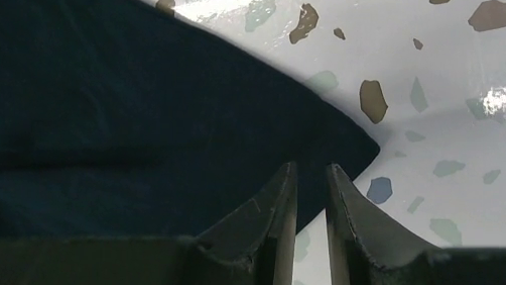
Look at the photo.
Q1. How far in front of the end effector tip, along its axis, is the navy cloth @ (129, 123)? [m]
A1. 0.060

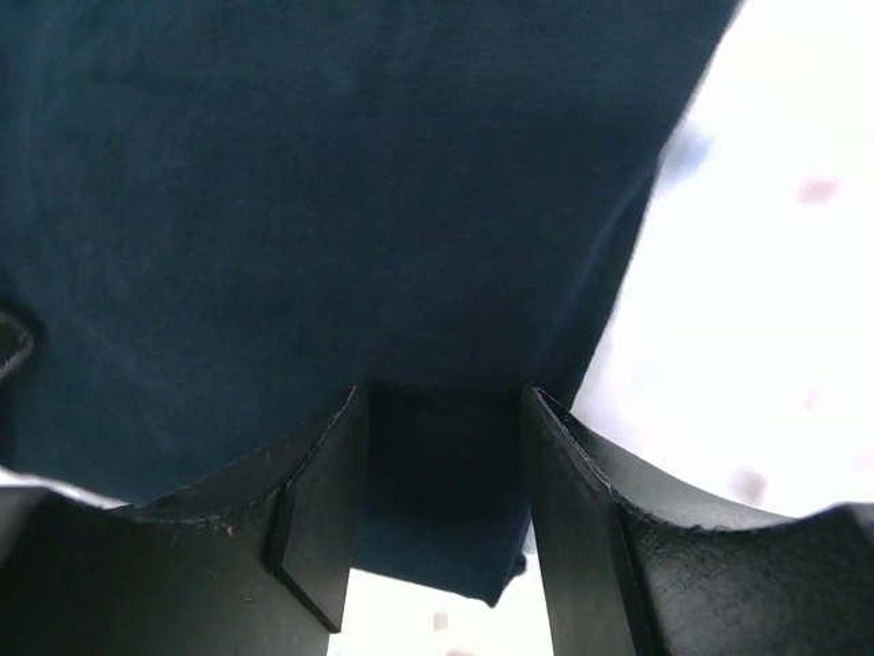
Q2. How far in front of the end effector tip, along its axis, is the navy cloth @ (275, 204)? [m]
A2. 0.033

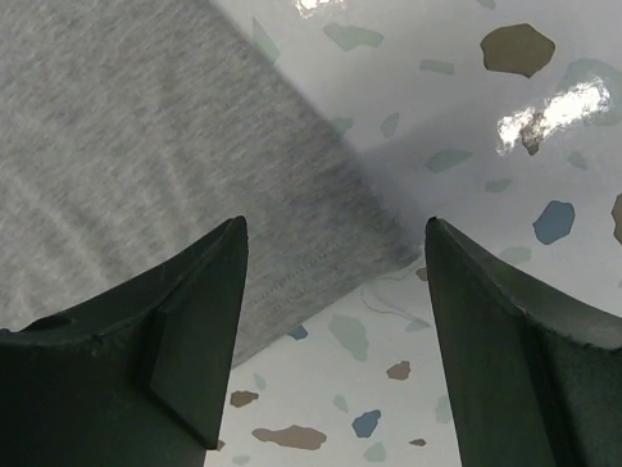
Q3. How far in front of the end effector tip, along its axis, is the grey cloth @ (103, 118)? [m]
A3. 0.048

